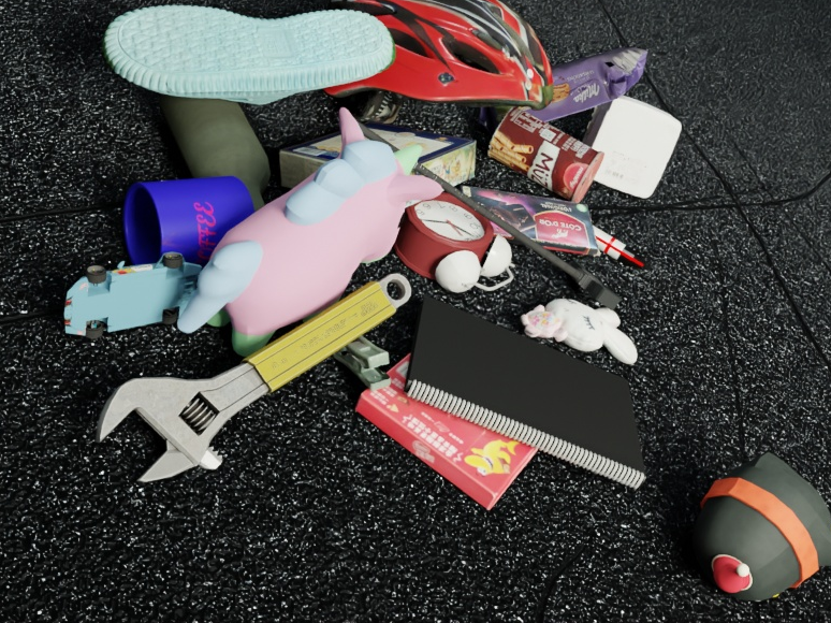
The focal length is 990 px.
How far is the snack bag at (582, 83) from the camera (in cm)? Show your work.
Edges: (478, 116), (645, 65)
Physical size: about 21.4 cm
Size in the image = sqrt((645 - 478)^2 + (116 - 65)^2) = 175 px
Distance = focal length * physical size / size in the image = 990 * 21.4 / 175 = 121.1 cm
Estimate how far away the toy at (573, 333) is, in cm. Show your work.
Edges: (520, 317), (637, 350)
Physical size: about 11.6 cm
Size in the image = sqrt((637 - 520)^2 + (350 - 317)^2) = 122 px
Distance = focal length * physical size / size in the image = 990 * 11.6 / 122 = 94.1 cm
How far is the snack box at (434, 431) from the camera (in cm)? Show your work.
Edges: (363, 391), (503, 495)
Physical size: about 14.0 cm
Size in the image = sqrt((503 - 363)^2 + (495 - 391)^2) = 174 px
Distance = focal length * physical size / size in the image = 990 * 14.0 / 174 = 79.7 cm
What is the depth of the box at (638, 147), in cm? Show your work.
Edges: (646, 103), (611, 188)
Physical size: about 11.7 cm
Size in the image = sqrt((646 - 611)^2 + (188 - 103)^2) = 92 px
Distance = focal length * physical size / size in the image = 990 * 11.7 / 92 = 125.9 cm
